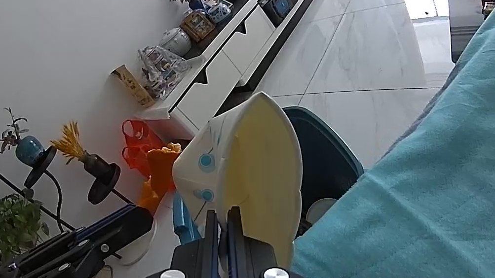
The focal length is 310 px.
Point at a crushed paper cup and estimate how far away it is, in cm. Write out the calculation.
Position in the image: (243, 160)
Opposite edges: (191, 141), (300, 193)
Apparent size = √((300 - 191)² + (193 - 141)²) = 121 px
Physical size ≈ 6.0 cm
Depth = focal length × physical size / apparent size = 310 × 6.0 / 121 = 15.4 cm
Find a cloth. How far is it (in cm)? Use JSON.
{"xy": [443, 254], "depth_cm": 10.8}
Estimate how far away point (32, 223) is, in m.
1.29
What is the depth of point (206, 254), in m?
0.10
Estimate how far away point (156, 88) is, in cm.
173.8
